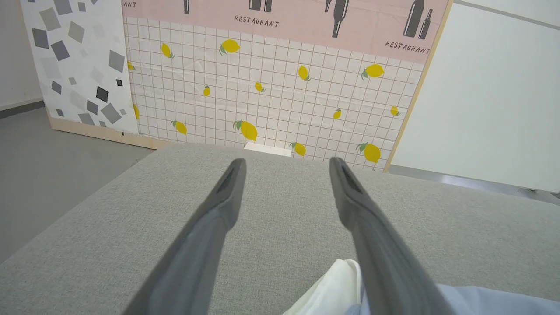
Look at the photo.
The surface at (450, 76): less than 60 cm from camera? no
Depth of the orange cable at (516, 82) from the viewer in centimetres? This photo doesn't show any orange cable.
